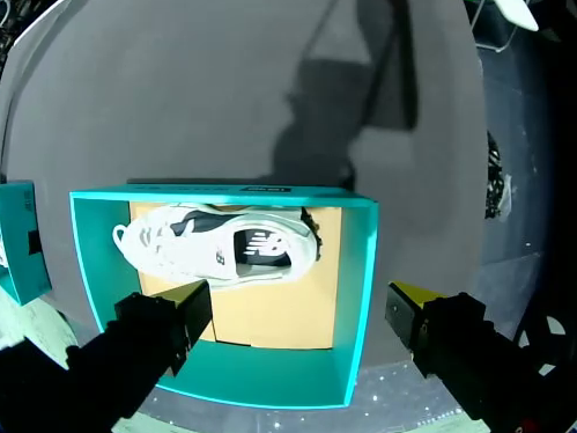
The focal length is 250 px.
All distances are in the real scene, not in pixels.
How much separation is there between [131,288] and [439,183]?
562 millimetres

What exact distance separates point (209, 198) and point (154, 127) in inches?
9.18

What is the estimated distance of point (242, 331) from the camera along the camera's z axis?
1.297ft

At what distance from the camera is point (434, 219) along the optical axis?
13.94 inches

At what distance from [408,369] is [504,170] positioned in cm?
139.8

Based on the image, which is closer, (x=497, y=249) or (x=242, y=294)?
(x=242, y=294)

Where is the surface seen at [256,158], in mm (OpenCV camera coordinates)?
(-48, -84, 347)

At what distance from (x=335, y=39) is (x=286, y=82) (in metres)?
0.111

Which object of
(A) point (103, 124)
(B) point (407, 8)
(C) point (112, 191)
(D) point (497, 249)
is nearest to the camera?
(C) point (112, 191)

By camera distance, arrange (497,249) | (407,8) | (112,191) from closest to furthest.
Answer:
1. (112,191)
2. (407,8)
3. (497,249)

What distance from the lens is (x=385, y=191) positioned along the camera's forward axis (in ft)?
1.144

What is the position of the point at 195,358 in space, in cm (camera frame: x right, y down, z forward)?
(-16.6, 25.1, 35.7)

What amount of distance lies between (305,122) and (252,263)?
0.692 ft

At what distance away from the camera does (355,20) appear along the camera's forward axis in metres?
0.296

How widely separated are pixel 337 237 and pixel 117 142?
1.367 ft

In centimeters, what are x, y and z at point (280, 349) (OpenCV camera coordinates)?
(-1.9, 24.1, 39.9)

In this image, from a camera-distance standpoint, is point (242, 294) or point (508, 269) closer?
point (242, 294)

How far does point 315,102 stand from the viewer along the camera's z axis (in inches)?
12.93

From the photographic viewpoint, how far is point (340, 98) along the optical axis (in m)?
0.326

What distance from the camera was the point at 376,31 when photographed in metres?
0.298

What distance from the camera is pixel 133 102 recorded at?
13.20 inches

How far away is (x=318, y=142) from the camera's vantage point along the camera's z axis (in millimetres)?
340
